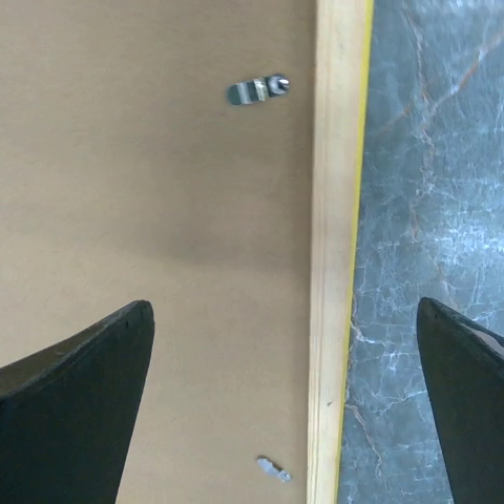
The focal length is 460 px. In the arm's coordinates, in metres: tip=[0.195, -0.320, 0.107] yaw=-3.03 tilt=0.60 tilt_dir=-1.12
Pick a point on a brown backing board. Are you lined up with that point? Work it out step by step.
Brown backing board: pixel (64, 188)
Spot straight below the gripper: (320, 240)
Offset right in the image ≈ -0.149 m
Offset up in the image ≈ 0.020 m
Image right, in the arm's axes = (cos(yaw), sin(yaw)) = (cos(-3.03), sin(-3.03)) = (-0.994, -0.111)
Image up, in the arm's axes = (-sin(yaw), cos(yaw)) = (0.111, -0.994)
Move = offset right × image right + offset up × image up = -0.149 × (-0.994, -0.111) + 0.020 × (0.111, -0.994) = (0.150, -0.003) m
New position = tip + move = (0.195, -0.320) + (0.150, -0.003) = (0.345, -0.323) m
Length of the move = √(0.150² + (-0.003)²) = 0.150 m
Lined up (within 0.02 m)? 0.150 ≥ 0.02, so no
